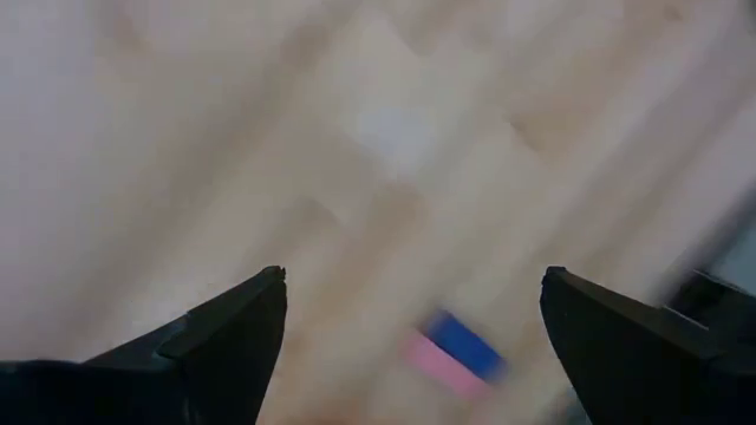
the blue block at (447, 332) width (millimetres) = 26
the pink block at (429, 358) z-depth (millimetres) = 316
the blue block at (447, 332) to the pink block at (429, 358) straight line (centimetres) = 2.6
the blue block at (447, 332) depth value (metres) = 0.317
